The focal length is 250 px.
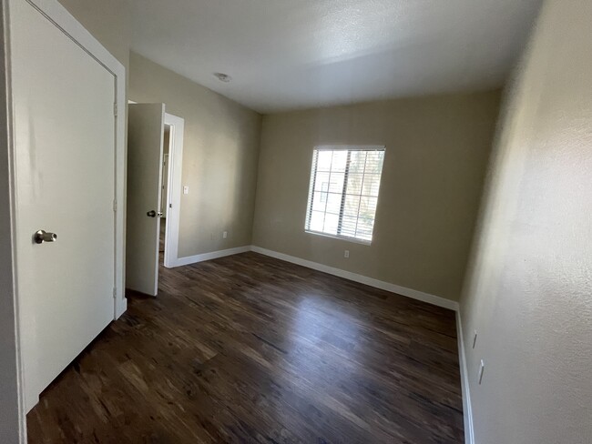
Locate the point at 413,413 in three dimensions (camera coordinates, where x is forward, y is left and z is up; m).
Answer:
(1.54, -0.74, -1.21)

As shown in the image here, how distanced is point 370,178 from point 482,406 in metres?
2.87

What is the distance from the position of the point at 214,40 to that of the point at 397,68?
1851 millimetres

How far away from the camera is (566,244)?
2.36 ft

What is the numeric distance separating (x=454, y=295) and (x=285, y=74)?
3434mm

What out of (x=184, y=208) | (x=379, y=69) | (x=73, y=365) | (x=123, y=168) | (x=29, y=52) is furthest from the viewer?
(x=184, y=208)

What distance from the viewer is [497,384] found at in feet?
3.67

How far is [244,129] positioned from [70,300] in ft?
11.6

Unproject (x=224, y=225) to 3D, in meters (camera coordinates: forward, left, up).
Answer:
(4.39, 1.28, -0.06)

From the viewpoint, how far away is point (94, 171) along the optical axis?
1708 mm

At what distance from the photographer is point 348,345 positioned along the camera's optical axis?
7.20 feet

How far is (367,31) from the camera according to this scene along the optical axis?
6.59 ft

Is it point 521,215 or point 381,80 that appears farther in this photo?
point 381,80

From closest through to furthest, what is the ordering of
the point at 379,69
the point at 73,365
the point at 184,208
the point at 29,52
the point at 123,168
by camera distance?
1. the point at 29,52
2. the point at 73,365
3. the point at 123,168
4. the point at 379,69
5. the point at 184,208

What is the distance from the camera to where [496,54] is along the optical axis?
2.13m

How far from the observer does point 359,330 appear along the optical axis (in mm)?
2443

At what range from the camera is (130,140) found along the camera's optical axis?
252 centimetres

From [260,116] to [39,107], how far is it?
3.75 m

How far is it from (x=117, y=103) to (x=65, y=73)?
0.55 meters

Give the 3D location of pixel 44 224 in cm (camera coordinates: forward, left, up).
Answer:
(133, 136, -1)

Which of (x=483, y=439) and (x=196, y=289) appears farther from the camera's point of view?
(x=196, y=289)

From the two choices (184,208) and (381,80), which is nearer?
(381,80)

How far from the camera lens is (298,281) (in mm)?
3592
